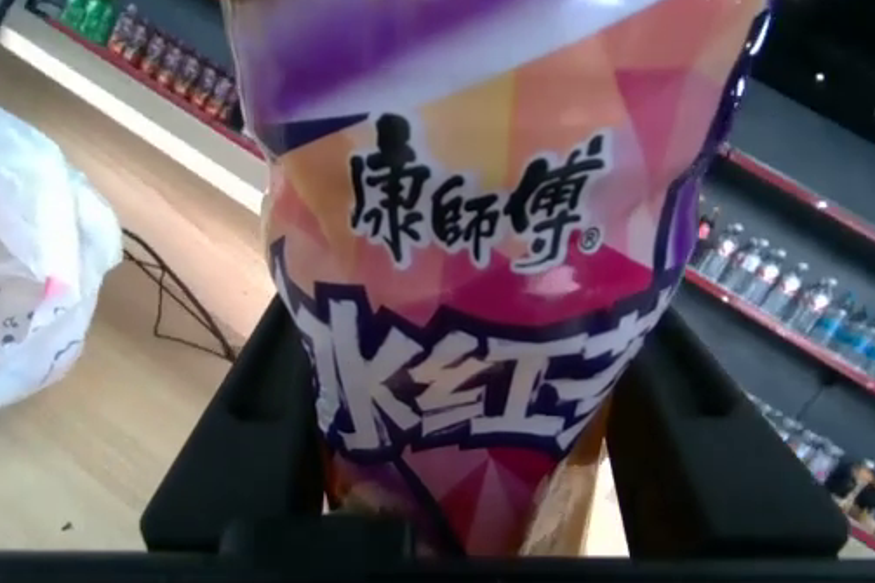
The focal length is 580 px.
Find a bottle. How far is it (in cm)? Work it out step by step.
Pixel: (774, 303)
Endpoints: (770, 314), (798, 262)
Apparent span = √((798 − 770)² + (314 − 262)²) = 59 px
Real span ≈ 19.2 cm
Distance = focal length × real span / apparent span = 580 × 19.2 / 59 = 188.7 cm
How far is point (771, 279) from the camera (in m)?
1.793
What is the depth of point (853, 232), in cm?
182.2
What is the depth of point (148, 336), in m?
0.556
